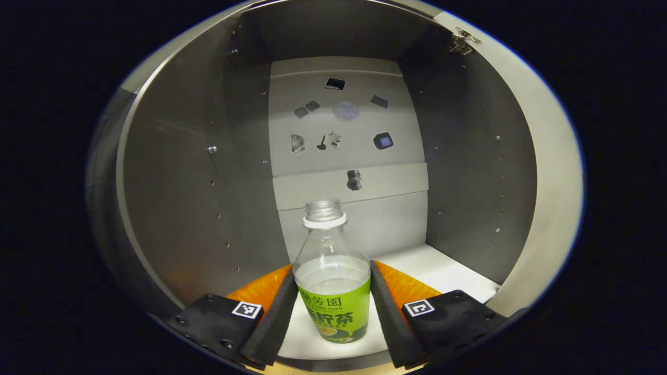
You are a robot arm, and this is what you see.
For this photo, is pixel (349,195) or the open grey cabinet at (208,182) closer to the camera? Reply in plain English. The open grey cabinet at (208,182) is closer to the camera.
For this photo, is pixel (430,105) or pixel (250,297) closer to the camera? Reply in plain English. Pixel (250,297) is closer to the camera.
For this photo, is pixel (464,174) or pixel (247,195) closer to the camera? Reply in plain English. Pixel (247,195) is closer to the camera.
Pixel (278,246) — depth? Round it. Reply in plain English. It's roughly 29 centimeters from the lens.
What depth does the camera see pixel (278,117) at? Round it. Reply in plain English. It's 31 centimeters away.
